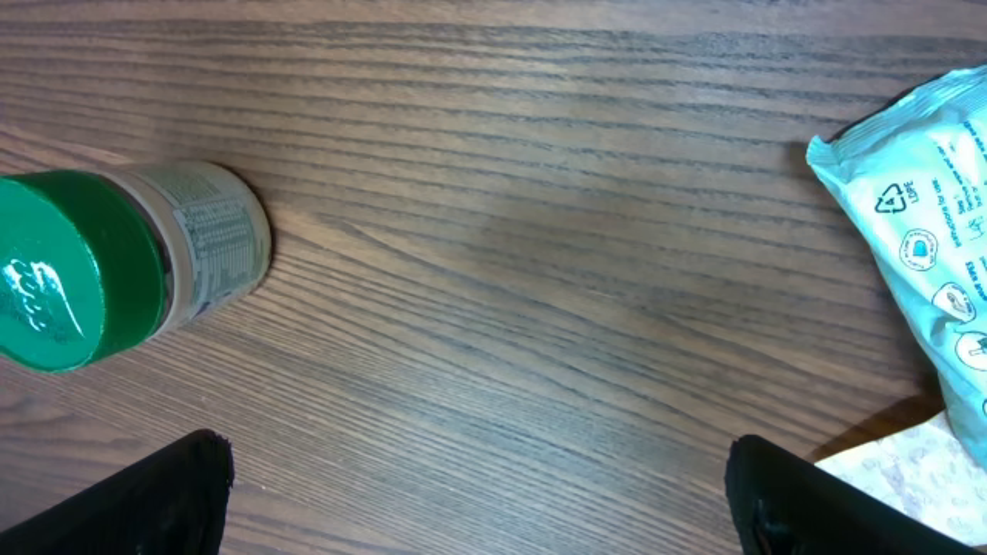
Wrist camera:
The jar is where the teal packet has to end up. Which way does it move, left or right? left
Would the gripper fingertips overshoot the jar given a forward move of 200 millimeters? Yes
